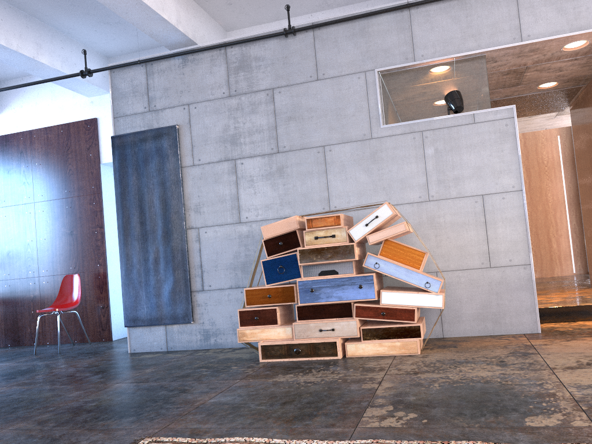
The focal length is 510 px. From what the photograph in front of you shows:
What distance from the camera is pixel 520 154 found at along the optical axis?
15.8 ft

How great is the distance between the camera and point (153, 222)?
576cm

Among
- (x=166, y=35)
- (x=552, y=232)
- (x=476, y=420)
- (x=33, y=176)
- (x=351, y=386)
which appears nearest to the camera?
(x=476, y=420)

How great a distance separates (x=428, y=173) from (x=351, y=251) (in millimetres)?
1246

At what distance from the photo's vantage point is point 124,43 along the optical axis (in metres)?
6.83

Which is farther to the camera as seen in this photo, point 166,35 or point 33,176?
point 33,176

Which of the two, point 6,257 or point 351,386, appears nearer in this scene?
point 351,386

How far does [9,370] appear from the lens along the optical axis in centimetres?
536

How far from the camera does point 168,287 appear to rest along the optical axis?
5.67m

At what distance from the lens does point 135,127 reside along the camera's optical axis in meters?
5.90

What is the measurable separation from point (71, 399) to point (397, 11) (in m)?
4.54

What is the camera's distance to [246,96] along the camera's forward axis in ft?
18.2

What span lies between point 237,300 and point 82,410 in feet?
7.39

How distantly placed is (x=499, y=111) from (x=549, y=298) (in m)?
2.41

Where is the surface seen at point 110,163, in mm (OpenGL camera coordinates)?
(-2948, 992, -7264)

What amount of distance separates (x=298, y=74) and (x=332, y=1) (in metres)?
1.46

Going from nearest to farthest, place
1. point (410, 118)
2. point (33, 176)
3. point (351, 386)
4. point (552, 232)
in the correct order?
point (351, 386), point (410, 118), point (33, 176), point (552, 232)

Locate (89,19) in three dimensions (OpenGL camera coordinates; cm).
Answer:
(-273, 255, -612)

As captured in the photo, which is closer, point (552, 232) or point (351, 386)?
point (351, 386)

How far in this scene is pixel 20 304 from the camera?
7498mm

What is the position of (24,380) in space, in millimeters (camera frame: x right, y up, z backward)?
(-2718, -1362, -4747)

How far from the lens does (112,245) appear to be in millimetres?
7322

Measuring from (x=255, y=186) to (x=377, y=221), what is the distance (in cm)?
169
